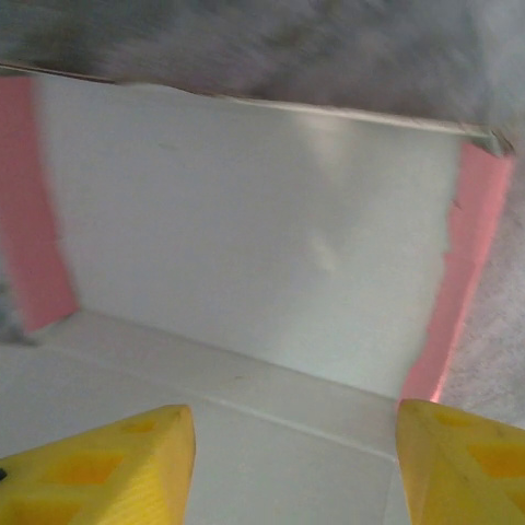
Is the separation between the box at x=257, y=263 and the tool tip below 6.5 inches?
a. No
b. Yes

b.

